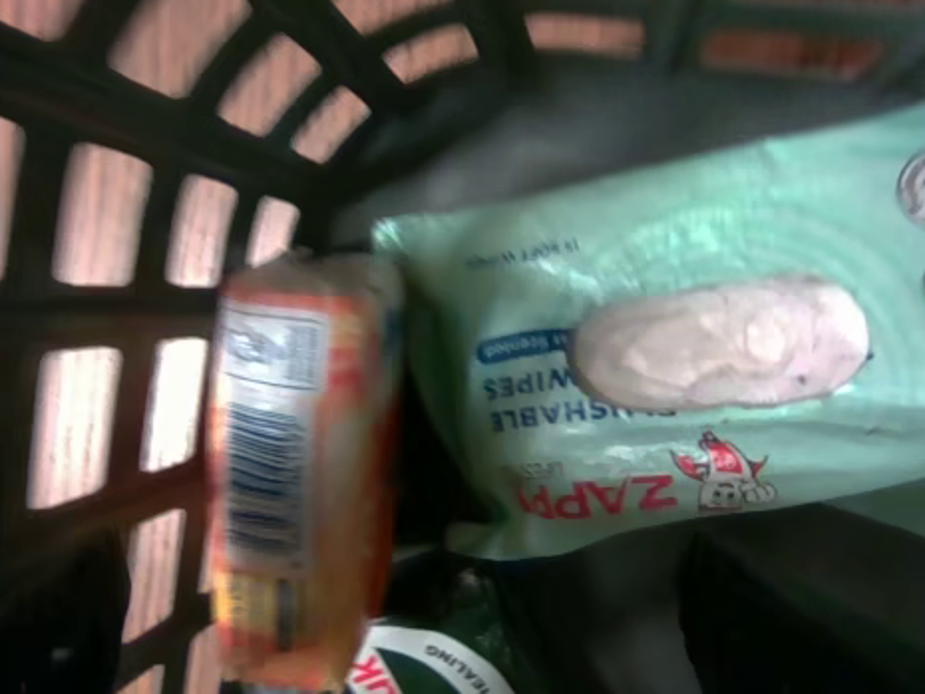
Q1. Give me a length estimate for the barcode @ (265,434). Report lengths in centimeters. Use a full sentence.
A1. The longest side of the barcode @ (265,434) is approximately 2.4 cm.

Q2. Quick one: depth of the green wipes pack @ (872,205) (centimeters)? Use a full sentence.
A2. The scene depth at the green wipes pack @ (872,205) is 10.1 cm.

Q3. The barcode @ (265,434) width (centimeters)? Use a full sentence.
A3. Measured across, the barcode @ (265,434) comes to 1.2 cm.

